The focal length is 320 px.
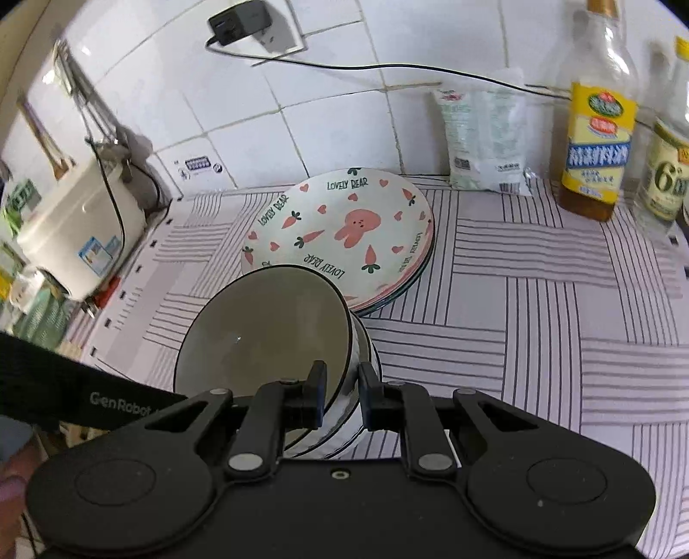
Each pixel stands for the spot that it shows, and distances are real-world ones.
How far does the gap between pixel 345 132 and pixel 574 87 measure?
0.985ft

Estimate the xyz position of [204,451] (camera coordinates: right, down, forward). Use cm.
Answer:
(-3.2, 3.6, 6.4)

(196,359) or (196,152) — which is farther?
(196,152)

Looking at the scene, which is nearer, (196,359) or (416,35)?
(196,359)

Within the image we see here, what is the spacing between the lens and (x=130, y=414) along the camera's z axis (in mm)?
81

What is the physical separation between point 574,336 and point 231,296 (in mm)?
280

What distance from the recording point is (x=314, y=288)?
0.17 meters

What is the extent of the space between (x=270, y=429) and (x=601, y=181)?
0.38 m

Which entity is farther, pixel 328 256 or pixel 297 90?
pixel 297 90

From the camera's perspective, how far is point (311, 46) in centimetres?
29.8

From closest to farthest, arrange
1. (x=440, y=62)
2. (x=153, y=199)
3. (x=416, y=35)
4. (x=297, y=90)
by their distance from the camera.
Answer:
(x=416, y=35), (x=440, y=62), (x=297, y=90), (x=153, y=199)

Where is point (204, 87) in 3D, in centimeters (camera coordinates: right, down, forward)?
(-20.5, -31.5, 37.1)

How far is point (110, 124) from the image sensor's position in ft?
1.46

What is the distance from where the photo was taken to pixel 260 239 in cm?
35.2

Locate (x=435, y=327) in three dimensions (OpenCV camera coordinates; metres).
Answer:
(0.084, 0.027, 0.279)

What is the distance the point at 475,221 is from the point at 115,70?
2.053 feet

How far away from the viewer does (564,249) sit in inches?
11.04

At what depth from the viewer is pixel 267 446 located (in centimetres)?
6.2

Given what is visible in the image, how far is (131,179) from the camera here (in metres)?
0.53

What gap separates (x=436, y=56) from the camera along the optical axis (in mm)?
274

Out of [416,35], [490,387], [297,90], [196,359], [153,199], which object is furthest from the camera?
[153,199]

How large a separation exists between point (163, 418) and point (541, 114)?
0.43 meters

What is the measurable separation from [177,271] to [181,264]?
0.042 feet
